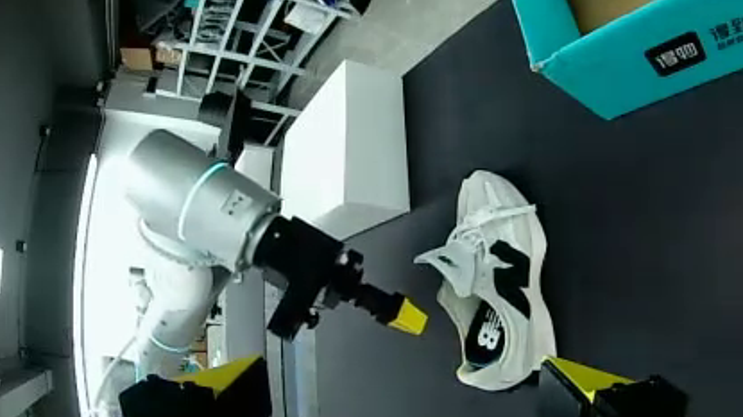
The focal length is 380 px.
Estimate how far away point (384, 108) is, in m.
0.724
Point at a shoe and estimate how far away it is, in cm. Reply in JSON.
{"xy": [491, 258], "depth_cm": 42.9}
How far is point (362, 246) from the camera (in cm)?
84.5
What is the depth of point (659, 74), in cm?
28.8
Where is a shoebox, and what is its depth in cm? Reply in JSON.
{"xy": [622, 49], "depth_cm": 26.2}
